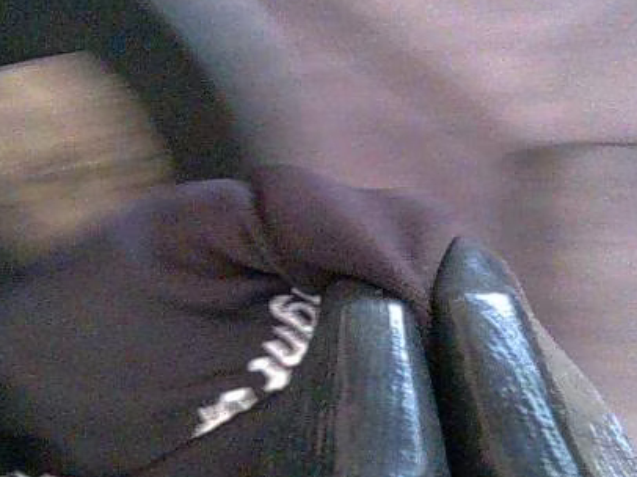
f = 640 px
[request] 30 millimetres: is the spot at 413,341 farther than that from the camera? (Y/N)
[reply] Y.
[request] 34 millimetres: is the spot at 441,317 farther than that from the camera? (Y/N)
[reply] Y.
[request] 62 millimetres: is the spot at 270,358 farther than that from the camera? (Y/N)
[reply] Y.
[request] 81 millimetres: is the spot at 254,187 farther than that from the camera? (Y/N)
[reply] Y.
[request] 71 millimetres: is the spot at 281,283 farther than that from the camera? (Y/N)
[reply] Y.
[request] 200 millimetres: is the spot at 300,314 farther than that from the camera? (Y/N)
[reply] N.
